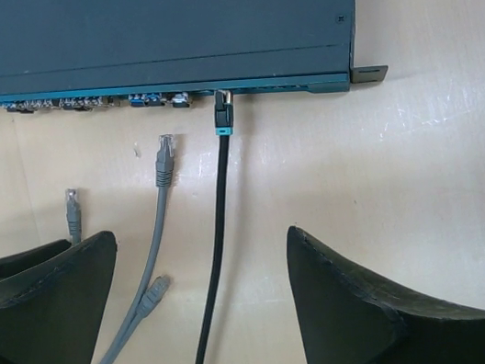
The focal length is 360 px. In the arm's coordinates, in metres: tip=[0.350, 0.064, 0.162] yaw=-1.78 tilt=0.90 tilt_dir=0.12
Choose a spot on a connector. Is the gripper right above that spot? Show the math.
Connector: pixel (165, 157)
Spot straight below the gripper: (275, 209)
Error right in the image ≈ -0.082 m
Error up in the image ≈ 0.041 m
Image right, in the arm's axes = (cos(yaw), sin(yaw)) = (cos(-1.78), sin(-1.78)) = (-0.208, -0.978)
Image up, in the arm's axes = (-sin(yaw), cos(yaw)) = (0.978, -0.208)
Move = error right × image right + error up × image up = -0.082 × (-0.208, -0.978) + 0.041 × (0.978, -0.208) = (0.057, 0.072) m
New position = tip + move = (0.350, 0.064) + (0.057, 0.072) = (0.407, 0.136) m
Length of the move = √(0.057² + 0.072²) = 0.092 m
Lined up (within 0.02 m)? 0.092 ≥ 0.02, so no
